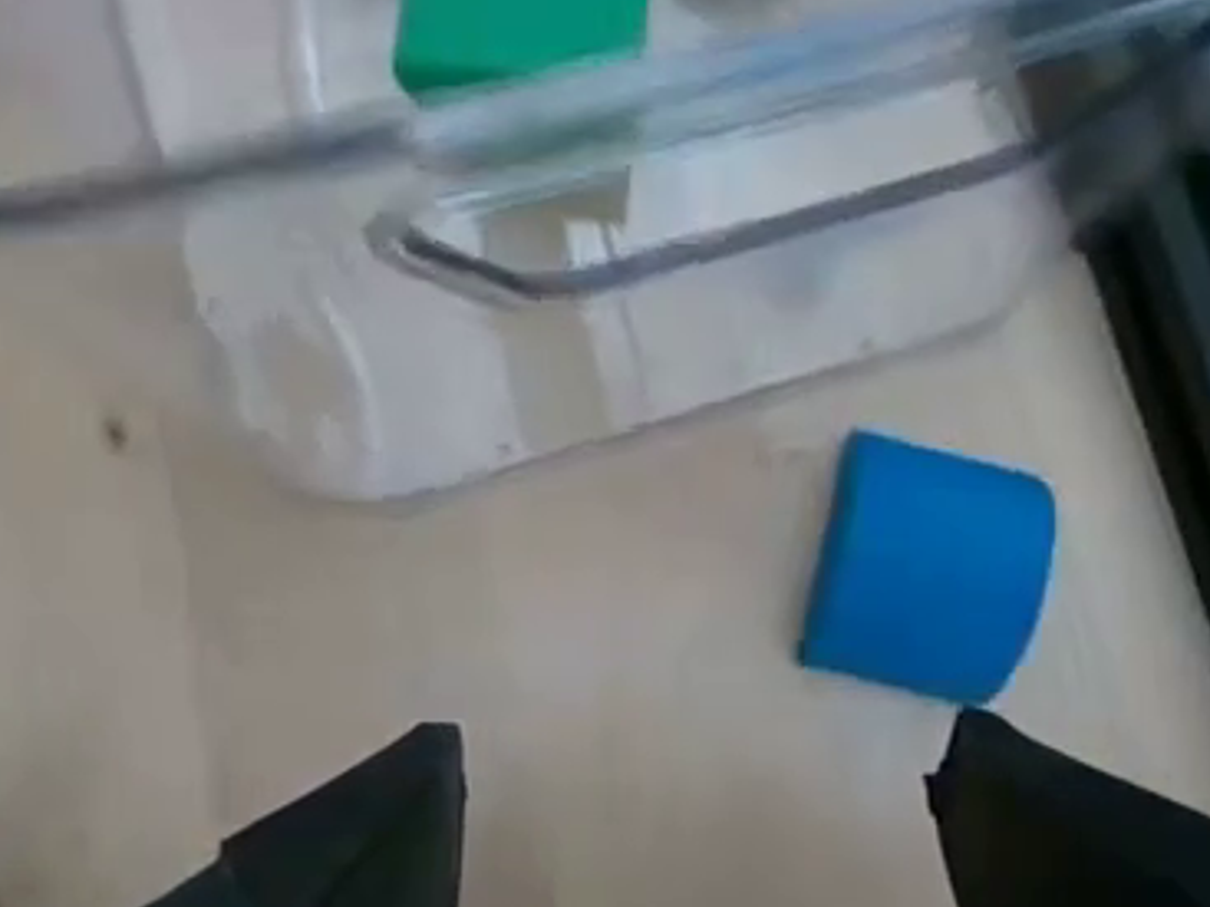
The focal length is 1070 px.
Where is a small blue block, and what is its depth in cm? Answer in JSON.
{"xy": [941, 519], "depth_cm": 15.6}
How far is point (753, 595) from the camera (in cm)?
16.9
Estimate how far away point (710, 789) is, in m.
0.163
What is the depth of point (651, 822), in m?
0.162
